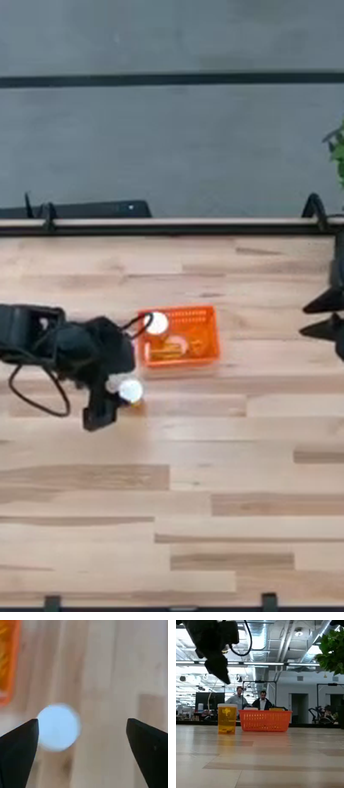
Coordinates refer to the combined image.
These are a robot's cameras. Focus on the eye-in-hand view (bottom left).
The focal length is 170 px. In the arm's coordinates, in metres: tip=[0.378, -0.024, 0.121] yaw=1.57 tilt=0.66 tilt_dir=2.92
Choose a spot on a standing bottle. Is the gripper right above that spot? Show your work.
Standing bottle: at (57, 726)
Where the gripper would land: (70, 733)
Error right in the image: about -0.013 m
Error up in the image: about 0.006 m
Image right, in the arm's axes = (cos(yaw), sin(yaw)) = (cos(1.57), sin(1.57)) = (0.001, 1.000)
Image up, in the arm's axes = (-sin(yaw), cos(yaw)) = (-1.000, 0.001)
Move = error right * image right + error up * image up = -0.013 * (0.001, 1.000) + 0.006 * (-1.000, 0.001) = (-0.006, -0.013) m
Goal = tip + move = (0.378, -0.024) + (-0.006, -0.013) = (0.372, -0.037) m
Distance to move = sqrt((-0.006)^2 + (-0.013)^2) = 0.014 m
Lined up (within 0.02 m)? 0.014 < 0.02, so yes
